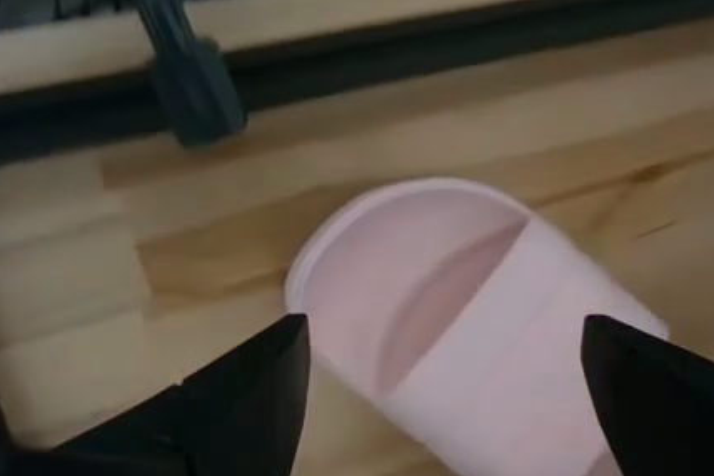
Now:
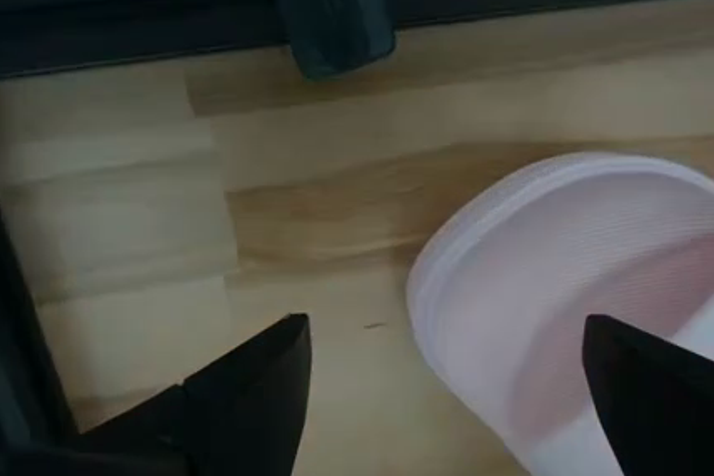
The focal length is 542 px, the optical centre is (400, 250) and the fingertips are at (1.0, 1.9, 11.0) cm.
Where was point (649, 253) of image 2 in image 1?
[463, 249]
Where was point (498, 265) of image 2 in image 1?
[353, 273]
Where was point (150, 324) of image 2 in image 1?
[82, 359]
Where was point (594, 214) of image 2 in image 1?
[418, 227]
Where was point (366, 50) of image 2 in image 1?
[226, 127]
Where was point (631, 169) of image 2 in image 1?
[434, 188]
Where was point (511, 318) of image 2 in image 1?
[370, 312]
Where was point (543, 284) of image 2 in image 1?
[390, 284]
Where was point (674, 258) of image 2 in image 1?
[482, 251]
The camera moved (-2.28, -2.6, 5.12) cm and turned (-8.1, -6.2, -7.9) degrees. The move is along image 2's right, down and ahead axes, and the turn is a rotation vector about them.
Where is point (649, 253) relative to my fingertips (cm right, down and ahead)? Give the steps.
Match in image 1: (463, 249)
Lens distortion: small
Without the rotation = (463, 249) rotated by (8.1, 6.2, 7.9) degrees = (529, 184)
Disparity in x = 529 - 649 = -120 px
Pixels from centre = 529 - 400 = 129 px
Depth = (focal length · move right - pixels from centre · move ahead) / disparity = (542 · (-2.28) - 129 · 5.12) / (-120) = (-1235.76 - 660.48) / (-120) = -1896.24 / (-120) = 15.8 cm
Right of the camera = (x - centre x) · depth / focal length = (649 - 400) · 15.8 / 542 = 7.3 cm
Down from the camera = (y - centre y) · depth / focal length = (253 - 250) · 15.8 / 542 = 0.1 cm
Offset = (right, down, depth) - fingertips = (7.3, 0.1, 15.8) - (1.0, 1.9, 11.0) = (6.3, -1.8, 4.8) cm
Would closing now pinch that exact spot? no
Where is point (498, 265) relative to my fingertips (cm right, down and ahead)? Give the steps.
Match in image 1: (353, 273)
Lens distortion: small
Without the rotation = (353, 273) rotated by (8.1, 6.2, 7.9) degrees = (414, 194)
Disparity in x = 414 - 498 = -84 px
Pixels from centre = 414 - 400 = 14 px
Depth = (focal length · move right - pixels from centre · move ahead) / disparity = (542 · (-2.28) - 14 · 5.12) / (-84) = (-1235.76 - 71.68) / (-84) = -1307.44 / (-84) = 15.6 cm
Right of the camera = (x - centre x) · depth / focal length = (498 - 400) · 15.6 / 542 = 2.8 cm
Down from the camera = (y - centre y) · depth / focal length = (265 - 250) · 15.6 / 542 = 0.4 cm
Offset = (right, down, depth) - fingertips = (2.8, 0.4, 15.6) - (1.0, 1.9, 11.0) = (1.8, -1.5, 4.6) cm
Would closing now pinch that exact spot? no
